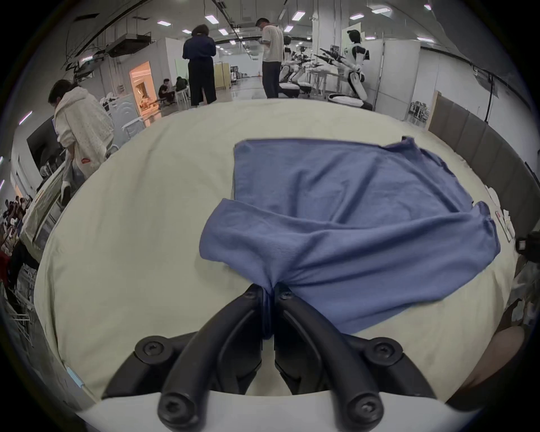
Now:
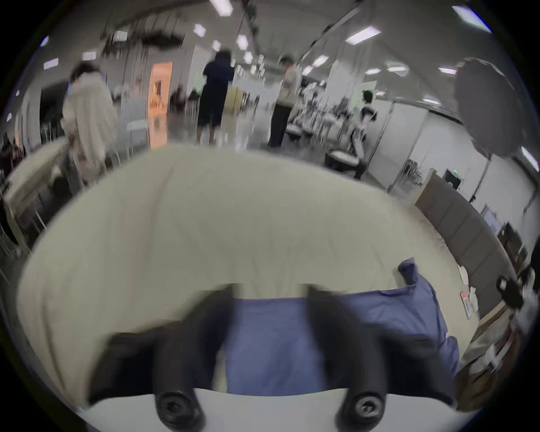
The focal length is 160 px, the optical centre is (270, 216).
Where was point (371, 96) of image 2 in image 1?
[359, 36]
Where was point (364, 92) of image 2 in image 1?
[350, 32]
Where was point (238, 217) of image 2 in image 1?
[230, 131]
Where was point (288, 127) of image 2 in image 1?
[283, 85]
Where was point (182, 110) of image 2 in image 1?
[173, 100]
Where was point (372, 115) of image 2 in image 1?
[364, 54]
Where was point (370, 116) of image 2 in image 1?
[363, 56]
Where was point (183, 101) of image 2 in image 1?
[172, 92]
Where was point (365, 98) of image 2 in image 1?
[353, 40]
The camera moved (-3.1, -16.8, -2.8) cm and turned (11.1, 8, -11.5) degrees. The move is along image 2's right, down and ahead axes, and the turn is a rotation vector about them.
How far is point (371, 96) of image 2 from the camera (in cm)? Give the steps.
In image 1: (359, 36)
Lens distortion: too large to triangulate
Depth by eye ≈ 170.6 cm
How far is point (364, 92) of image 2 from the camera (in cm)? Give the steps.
In image 1: (350, 32)
Lens distortion: too large to triangulate
Depth by eye ≈ 170.5 cm
